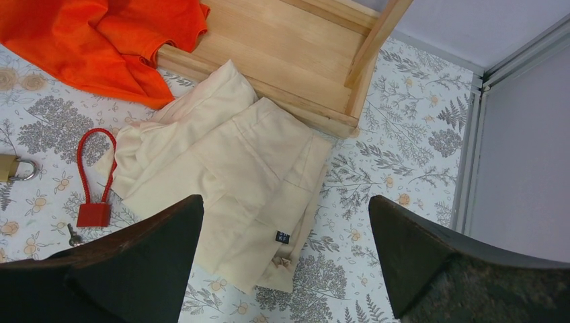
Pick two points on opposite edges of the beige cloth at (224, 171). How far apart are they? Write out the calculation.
True span ≈ 27.7 cm
Edge pixels: (155, 114), (305, 239)
Apparent span = √((305 − 155)² + (239 − 114)²) = 195 px
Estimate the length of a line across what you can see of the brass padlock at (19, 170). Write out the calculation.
True span ≈ 3.1 cm
Edge pixels: (19, 157), (19, 180)
Apparent span = 180 − 157 = 23 px
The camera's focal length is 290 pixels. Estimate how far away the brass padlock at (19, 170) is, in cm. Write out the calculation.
Depth = focal length × true span ÷ apparent span = 290 × 3.1 ÷ 23 = 39.1 cm
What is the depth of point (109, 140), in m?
0.422
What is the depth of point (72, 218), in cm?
38.7
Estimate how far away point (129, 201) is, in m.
0.368
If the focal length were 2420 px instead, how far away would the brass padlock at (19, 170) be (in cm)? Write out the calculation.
Depth = focal length × true span ÷ apparent span = 2420 × 3.1 ÷ 23 = 326.2 cm
